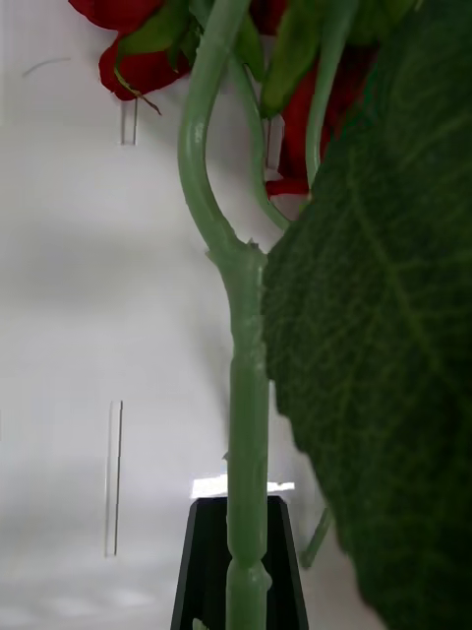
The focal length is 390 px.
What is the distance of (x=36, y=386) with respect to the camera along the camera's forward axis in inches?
6.00

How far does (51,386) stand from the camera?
154 mm

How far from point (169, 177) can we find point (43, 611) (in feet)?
0.611

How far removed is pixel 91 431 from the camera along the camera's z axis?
0.527 ft

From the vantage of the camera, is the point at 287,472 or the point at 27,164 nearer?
the point at 27,164

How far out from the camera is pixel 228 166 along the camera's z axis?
0.519 ft

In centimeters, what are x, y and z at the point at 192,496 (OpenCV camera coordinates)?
(-1.8, 8.2, 17.6)

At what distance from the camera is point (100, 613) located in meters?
0.167

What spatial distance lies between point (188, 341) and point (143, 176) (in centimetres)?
6.9

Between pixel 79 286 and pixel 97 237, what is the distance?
0.021 m

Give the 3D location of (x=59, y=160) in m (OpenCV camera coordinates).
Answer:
(-0.063, -0.058, 0.142)

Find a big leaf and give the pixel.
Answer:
(383, 346)

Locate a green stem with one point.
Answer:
[246,373]

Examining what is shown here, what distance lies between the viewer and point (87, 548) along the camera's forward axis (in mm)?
165

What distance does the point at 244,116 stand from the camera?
0.155 metres

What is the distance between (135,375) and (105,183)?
0.255 feet

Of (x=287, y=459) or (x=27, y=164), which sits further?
(x=287, y=459)

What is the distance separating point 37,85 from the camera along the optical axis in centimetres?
13.6

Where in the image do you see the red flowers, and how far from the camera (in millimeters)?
(138, 58), 132 millimeters

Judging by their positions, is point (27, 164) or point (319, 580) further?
point (319, 580)
